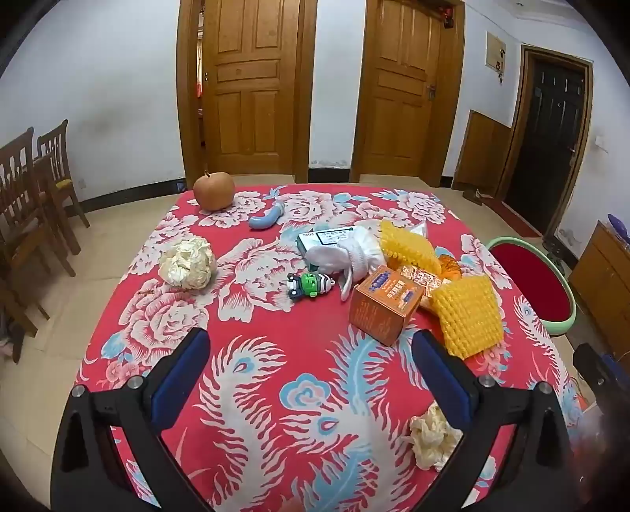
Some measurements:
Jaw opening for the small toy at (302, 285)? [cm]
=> 2.3 cm
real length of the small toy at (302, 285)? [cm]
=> 4.7 cm
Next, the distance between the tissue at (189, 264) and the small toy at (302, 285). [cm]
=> 11.6 cm
